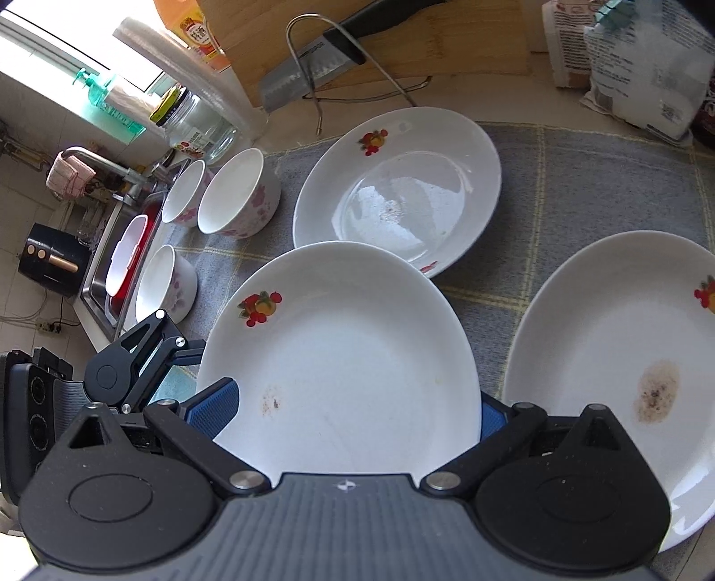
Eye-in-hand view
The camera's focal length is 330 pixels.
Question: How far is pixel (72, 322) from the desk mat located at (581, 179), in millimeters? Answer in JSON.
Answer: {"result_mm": 2159}

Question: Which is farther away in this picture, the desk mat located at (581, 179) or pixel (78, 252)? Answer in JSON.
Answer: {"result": "pixel (78, 252)"}

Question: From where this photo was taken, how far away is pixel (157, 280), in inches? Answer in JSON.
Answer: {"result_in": 16.1}

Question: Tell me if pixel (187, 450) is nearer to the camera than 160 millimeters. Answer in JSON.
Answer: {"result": true}

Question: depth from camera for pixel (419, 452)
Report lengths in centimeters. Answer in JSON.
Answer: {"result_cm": 12.6}

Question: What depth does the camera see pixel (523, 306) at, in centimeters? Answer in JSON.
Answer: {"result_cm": 19.0}

